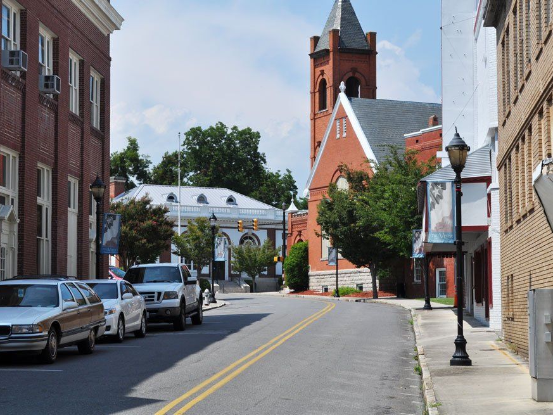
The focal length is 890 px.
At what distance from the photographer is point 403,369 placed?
16.1 meters

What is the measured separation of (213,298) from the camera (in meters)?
46.2

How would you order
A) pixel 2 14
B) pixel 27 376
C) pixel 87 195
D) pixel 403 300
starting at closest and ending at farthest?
pixel 27 376, pixel 2 14, pixel 87 195, pixel 403 300

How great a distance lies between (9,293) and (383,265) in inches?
1598

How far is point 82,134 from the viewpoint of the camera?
108 feet

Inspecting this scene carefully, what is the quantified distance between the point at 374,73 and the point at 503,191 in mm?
60258

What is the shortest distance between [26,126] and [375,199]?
26.2 metres

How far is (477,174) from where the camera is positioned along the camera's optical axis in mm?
25396

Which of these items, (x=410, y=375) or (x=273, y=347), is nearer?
(x=410, y=375)

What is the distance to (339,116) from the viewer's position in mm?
69922

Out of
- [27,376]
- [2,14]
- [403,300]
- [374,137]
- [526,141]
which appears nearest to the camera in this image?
[27,376]

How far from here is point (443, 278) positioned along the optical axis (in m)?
55.7

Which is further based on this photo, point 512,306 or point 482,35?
point 482,35

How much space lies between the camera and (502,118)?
68.3 ft

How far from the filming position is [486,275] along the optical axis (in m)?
26.8

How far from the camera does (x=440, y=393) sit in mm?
12224

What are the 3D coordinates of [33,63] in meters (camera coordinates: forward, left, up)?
(27.54, 7.53, 4.46)

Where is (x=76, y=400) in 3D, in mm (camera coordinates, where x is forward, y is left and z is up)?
(11384, 2567, -2469)

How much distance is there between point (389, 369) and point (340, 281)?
166 feet

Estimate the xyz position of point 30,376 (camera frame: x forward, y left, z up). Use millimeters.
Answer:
(13911, 3863, -2642)

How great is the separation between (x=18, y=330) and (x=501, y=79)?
1232 centimetres

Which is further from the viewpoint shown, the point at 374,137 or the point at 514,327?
the point at 374,137

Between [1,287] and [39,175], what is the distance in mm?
12703
